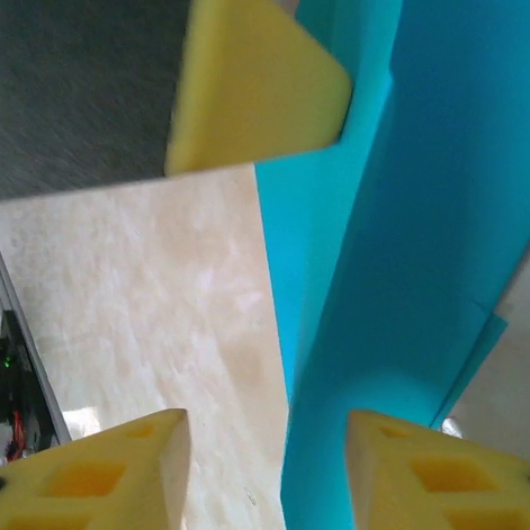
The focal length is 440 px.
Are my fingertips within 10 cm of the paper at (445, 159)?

Yep.

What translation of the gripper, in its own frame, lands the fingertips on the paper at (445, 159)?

Right 3.7 cm, then up 5.2 cm, then forward 2.5 cm.

